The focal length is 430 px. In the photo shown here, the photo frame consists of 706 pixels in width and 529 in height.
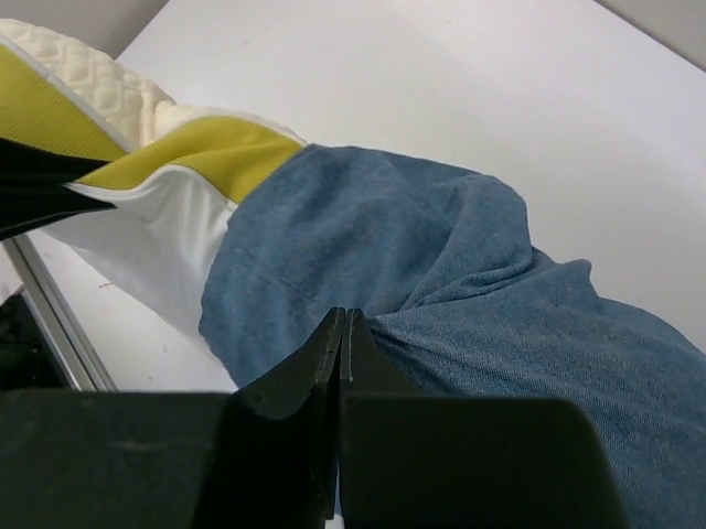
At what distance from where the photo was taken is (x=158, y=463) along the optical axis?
0.03 meters

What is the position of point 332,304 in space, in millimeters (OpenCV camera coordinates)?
(-12, 14, 162)

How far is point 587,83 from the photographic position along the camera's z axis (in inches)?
16.39

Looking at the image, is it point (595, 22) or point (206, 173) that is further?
point (595, 22)

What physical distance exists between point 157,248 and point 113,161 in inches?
1.61

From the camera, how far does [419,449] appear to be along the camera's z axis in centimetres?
3.2

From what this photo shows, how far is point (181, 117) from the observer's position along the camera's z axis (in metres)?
0.20

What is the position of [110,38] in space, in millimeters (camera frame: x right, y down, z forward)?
(-365, -332, 618)

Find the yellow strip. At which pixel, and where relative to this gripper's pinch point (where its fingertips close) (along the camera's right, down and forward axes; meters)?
[199, 149], offset (-0.062, -0.068, 0.029)

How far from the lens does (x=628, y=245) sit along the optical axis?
38.9 cm

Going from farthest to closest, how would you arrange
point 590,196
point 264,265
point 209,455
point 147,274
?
point 590,196, point 147,274, point 264,265, point 209,455

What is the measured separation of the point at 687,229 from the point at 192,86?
0.58 meters

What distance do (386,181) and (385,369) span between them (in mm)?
113

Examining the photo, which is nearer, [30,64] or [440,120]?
[30,64]

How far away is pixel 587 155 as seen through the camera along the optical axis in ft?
1.34

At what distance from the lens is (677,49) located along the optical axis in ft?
1.32

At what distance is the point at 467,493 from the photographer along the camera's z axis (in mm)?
30

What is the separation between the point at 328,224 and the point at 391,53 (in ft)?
1.26
